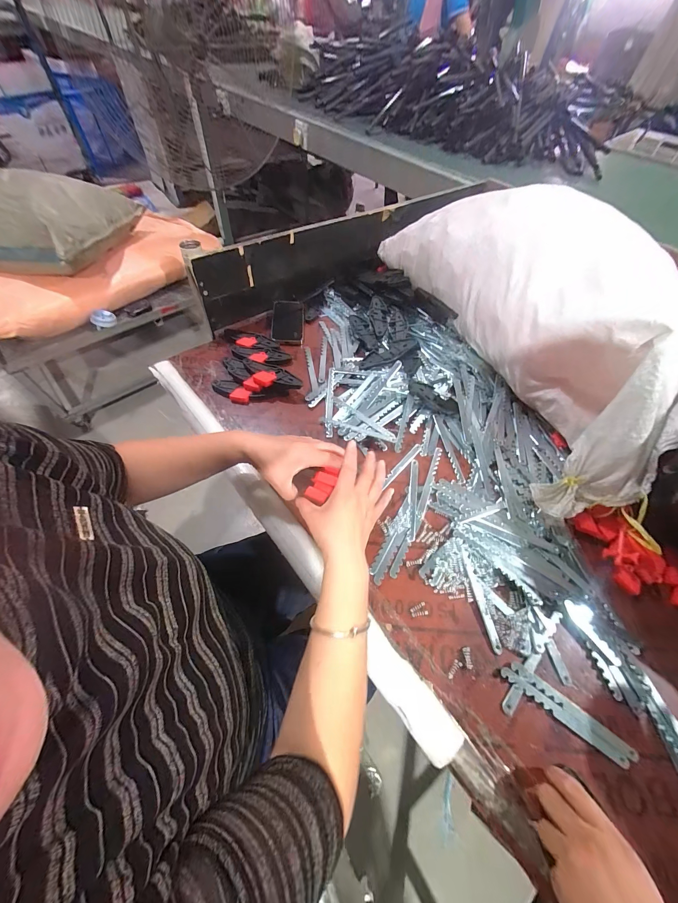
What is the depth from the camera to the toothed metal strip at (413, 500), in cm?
50.3
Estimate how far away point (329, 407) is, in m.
0.591
